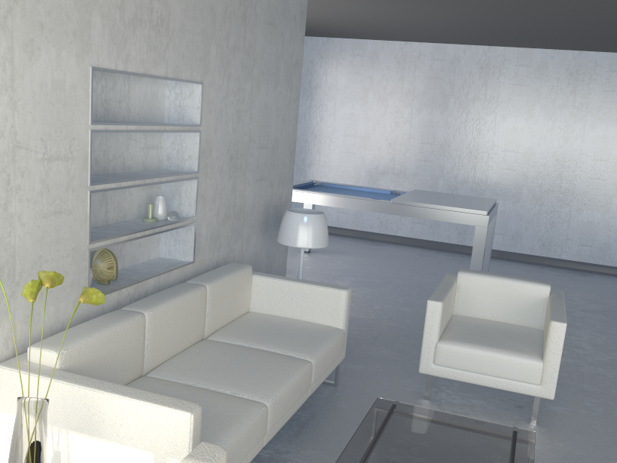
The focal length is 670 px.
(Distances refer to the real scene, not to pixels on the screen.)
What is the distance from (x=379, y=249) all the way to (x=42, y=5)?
6.11 meters

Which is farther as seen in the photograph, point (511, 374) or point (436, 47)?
point (436, 47)

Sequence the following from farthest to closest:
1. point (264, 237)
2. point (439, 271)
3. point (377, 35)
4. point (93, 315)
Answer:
1. point (377, 35)
2. point (439, 271)
3. point (264, 237)
4. point (93, 315)

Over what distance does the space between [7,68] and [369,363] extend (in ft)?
9.34

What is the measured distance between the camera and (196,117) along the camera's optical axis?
143 inches

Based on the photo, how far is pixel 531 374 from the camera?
359 cm

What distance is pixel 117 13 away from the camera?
2846 mm

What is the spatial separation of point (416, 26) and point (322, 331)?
415 centimetres

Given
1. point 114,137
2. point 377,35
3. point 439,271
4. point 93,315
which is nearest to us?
point 93,315

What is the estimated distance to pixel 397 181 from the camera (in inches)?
334

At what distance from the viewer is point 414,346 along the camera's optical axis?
4.74m

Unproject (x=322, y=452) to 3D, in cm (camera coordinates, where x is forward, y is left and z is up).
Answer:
(314, -6, -105)

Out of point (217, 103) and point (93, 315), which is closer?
point (93, 315)

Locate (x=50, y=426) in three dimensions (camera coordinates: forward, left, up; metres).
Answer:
(2.34, 0.91, -0.69)

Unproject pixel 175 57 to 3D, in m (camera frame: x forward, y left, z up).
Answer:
(3.31, 0.65, 0.85)

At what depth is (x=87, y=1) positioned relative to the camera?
266 cm

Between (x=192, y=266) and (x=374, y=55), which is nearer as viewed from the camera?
(x=192, y=266)

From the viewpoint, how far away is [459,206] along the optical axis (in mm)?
5969

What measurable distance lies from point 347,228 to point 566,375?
4.64 metres

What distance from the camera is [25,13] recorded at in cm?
236

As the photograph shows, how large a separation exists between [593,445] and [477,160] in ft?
16.7

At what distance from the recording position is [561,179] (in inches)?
307

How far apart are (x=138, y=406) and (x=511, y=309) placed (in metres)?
2.69
